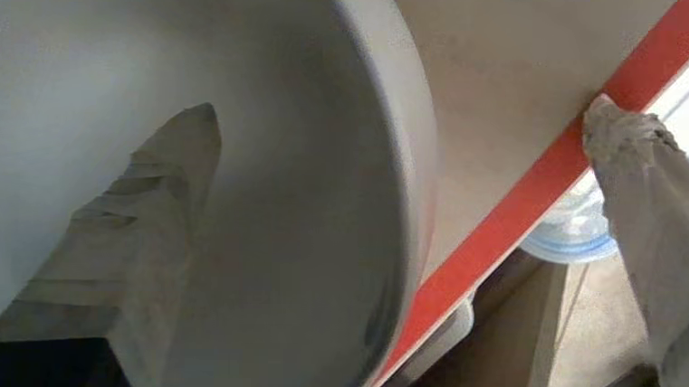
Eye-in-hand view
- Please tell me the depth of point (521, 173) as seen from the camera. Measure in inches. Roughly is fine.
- 5 inches
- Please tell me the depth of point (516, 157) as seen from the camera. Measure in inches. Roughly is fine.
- 5 inches
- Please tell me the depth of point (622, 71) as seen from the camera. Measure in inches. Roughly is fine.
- 4 inches
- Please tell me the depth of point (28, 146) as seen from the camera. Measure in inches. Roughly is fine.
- 5 inches
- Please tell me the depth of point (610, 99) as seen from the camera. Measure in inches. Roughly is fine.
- 4 inches
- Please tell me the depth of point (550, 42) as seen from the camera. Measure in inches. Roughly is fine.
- 4 inches
